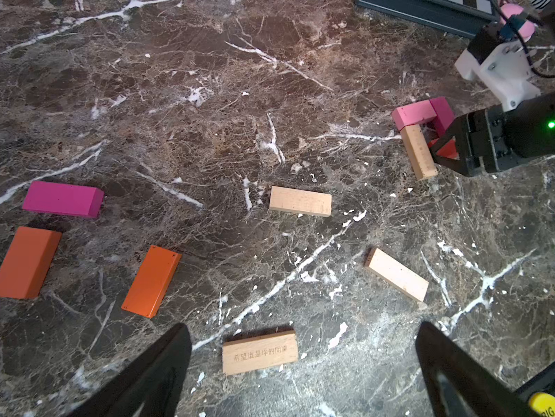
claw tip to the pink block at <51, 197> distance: 29.6 centimetres
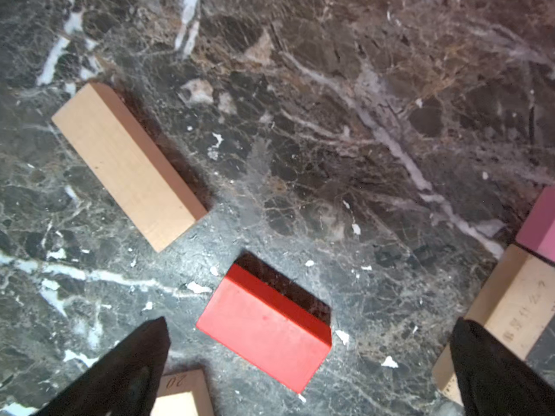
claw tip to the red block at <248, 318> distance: 5.3 centimetres
